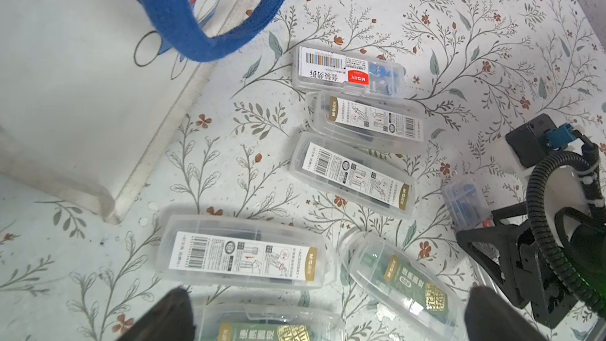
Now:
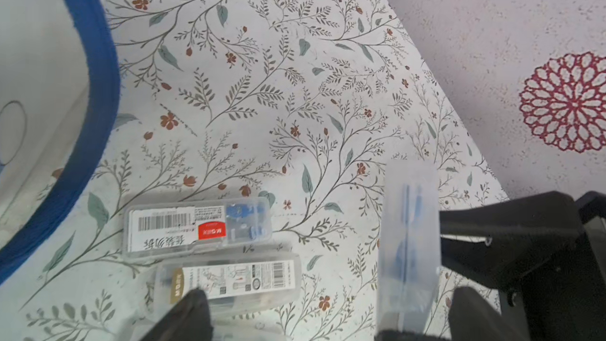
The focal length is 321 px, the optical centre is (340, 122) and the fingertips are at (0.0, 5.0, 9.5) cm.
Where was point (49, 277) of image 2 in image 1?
[246, 82]
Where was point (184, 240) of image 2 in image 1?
[337, 78]
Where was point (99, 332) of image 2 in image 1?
[278, 130]
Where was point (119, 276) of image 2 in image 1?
[289, 96]
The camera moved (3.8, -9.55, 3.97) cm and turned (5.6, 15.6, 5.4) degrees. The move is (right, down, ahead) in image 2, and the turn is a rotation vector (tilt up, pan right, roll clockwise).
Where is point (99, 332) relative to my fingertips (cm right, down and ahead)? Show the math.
Same point in image 1: (278, 130)
Lens distortion: small, but non-square pixels can throw off triangulation
Depth ≈ 22.0 cm
Right of the camera ≈ -16.5 cm
Down from the camera ≈ 13.5 cm
Offset = (right, down, depth) − fingertips = (-16.5, 13.5, 22.0) − (0.0, 5.0, 9.5) = (-16.5, 8.5, 12.5) cm
Between the fingers? no
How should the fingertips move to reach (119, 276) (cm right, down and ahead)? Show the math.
Same point in image 1: (289, 96)
Lens distortion: small, but non-square pixels can throw off triangulation
Depth ≈ 24.0 cm
Right of the camera ≈ -16.5 cm
Down from the camera ≈ 10.8 cm
Offset = (right, down, depth) − fingertips = (-16.5, 10.8, 24.0) − (0.0, 5.0, 9.5) = (-16.5, 5.8, 14.5) cm
Between the fingers? no
